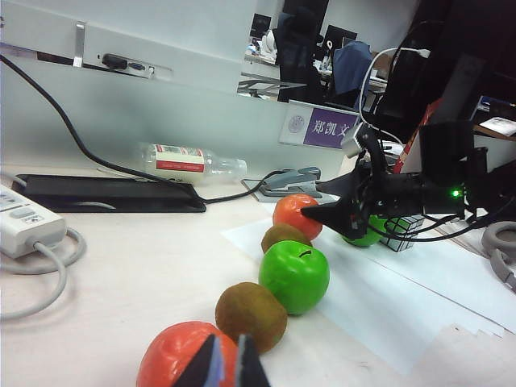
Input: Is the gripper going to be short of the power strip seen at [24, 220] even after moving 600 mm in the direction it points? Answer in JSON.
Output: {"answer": false}
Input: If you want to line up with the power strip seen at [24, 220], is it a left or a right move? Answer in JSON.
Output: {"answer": "left"}
